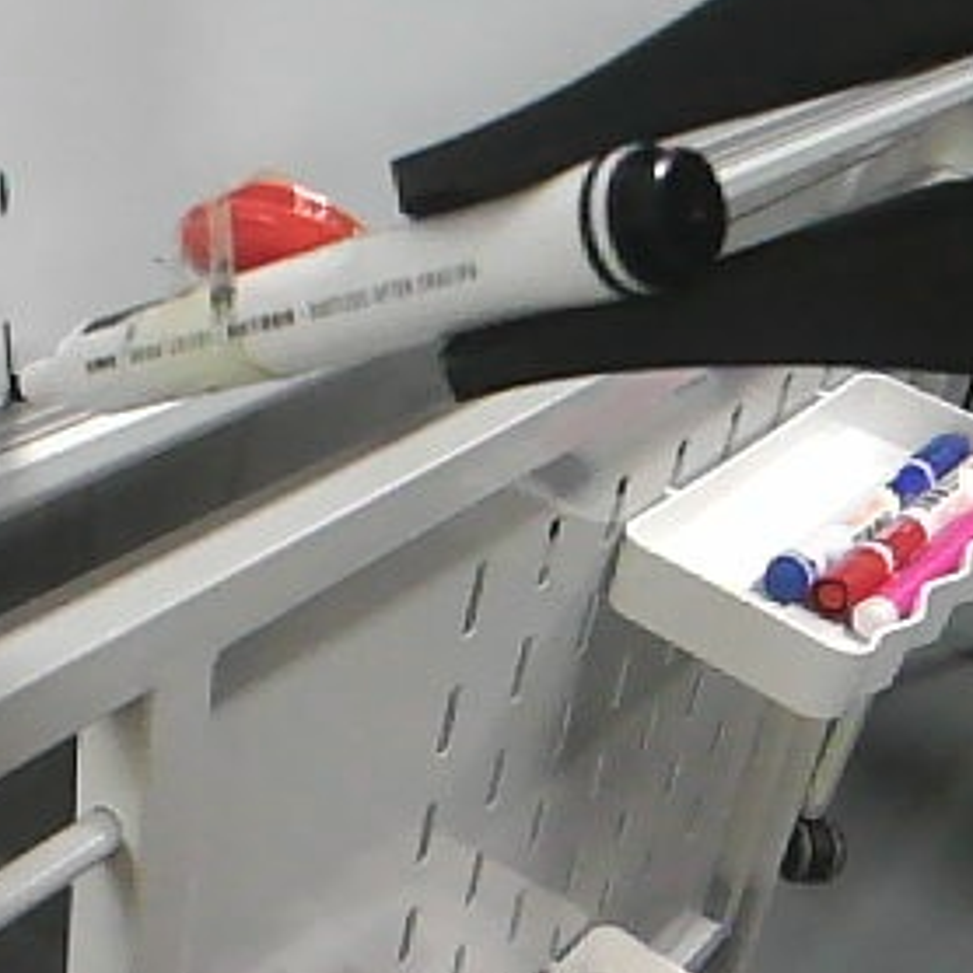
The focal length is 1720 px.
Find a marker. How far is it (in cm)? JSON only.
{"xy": [631, 222], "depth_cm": 18.0}
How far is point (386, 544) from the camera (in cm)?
40.1
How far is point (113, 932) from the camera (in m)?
0.382
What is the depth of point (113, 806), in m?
0.364
